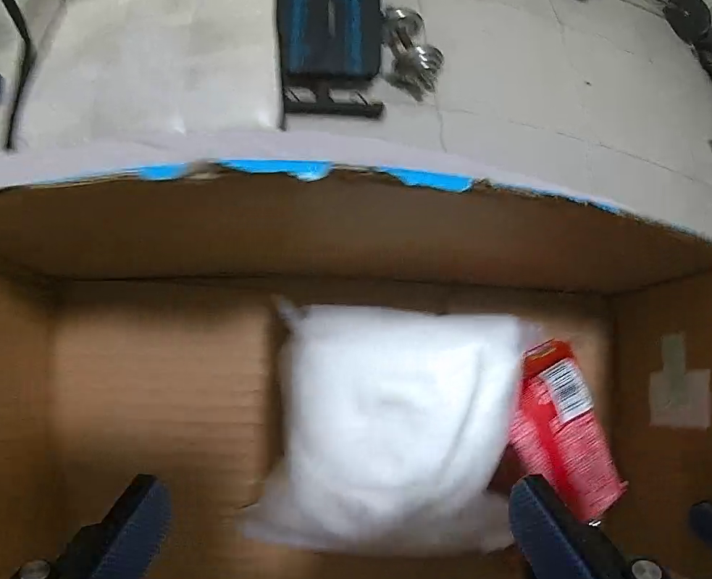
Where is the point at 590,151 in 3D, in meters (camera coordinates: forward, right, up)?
(1.085, 0.651, 0.401)

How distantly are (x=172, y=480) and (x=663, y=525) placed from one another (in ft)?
0.839

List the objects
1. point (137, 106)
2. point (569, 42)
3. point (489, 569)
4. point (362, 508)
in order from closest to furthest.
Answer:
point (362, 508)
point (489, 569)
point (137, 106)
point (569, 42)

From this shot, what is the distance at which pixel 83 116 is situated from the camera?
0.496m

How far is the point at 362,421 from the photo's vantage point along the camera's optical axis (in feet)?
0.516

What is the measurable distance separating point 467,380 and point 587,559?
3.52 inches

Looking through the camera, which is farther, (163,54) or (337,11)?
(337,11)

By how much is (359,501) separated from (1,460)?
0.465ft

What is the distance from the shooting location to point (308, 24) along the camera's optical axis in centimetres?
91.1

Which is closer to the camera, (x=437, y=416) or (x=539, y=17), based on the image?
(x=437, y=416)

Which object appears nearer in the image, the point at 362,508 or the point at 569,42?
the point at 362,508

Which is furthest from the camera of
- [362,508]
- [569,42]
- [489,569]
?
[569,42]

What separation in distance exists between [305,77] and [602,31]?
1139 millimetres

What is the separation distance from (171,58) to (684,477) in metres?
0.722

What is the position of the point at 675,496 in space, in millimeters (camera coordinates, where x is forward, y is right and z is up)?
(172, 171, -103)

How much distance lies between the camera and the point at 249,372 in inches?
7.58

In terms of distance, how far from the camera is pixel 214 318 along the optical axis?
19.3 centimetres

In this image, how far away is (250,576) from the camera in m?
0.177

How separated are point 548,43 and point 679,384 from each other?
135.1cm

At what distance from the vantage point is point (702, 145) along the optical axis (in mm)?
1208

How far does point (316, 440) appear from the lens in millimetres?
157

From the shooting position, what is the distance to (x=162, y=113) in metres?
0.514

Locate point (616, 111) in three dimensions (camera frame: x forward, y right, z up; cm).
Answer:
(114.6, 80.7, 57.9)
